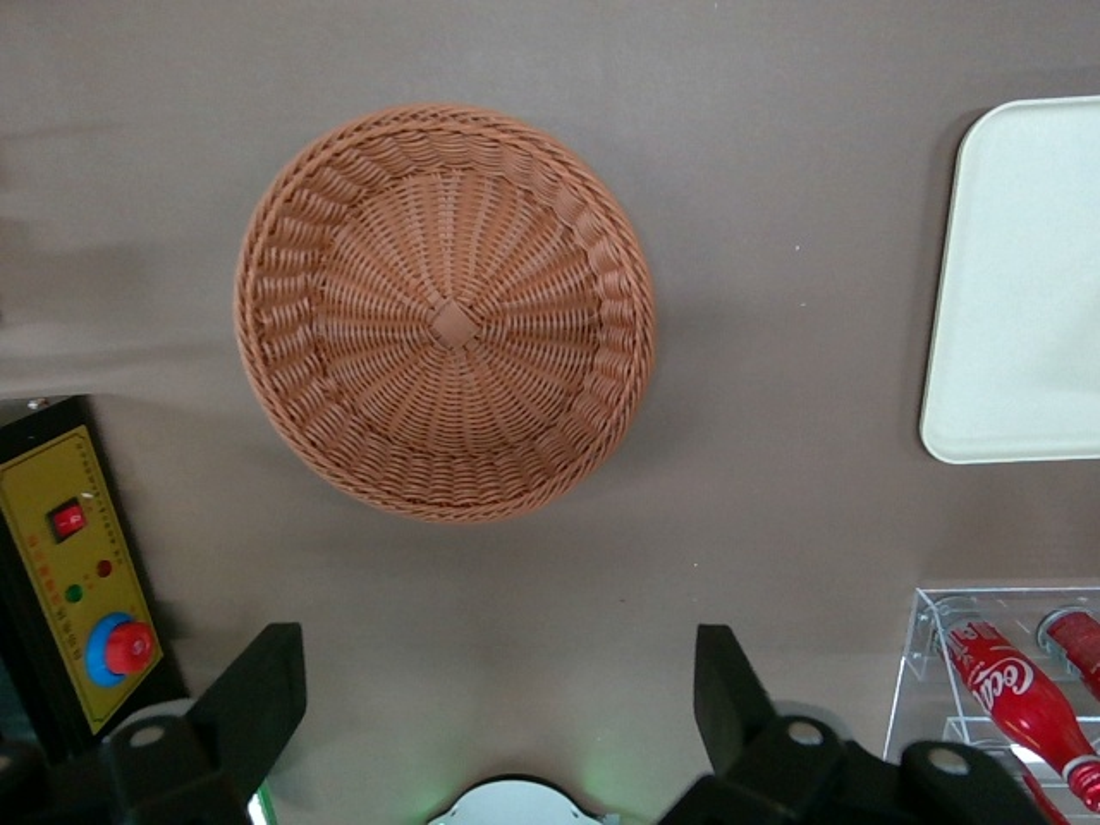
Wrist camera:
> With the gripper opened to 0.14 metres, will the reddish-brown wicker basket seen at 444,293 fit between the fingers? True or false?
false
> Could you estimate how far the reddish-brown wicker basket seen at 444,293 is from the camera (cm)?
about 49.5 centimetres
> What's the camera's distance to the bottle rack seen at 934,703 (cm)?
about 62.4 centimetres
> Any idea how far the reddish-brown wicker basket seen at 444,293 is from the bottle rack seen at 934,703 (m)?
about 0.583 metres
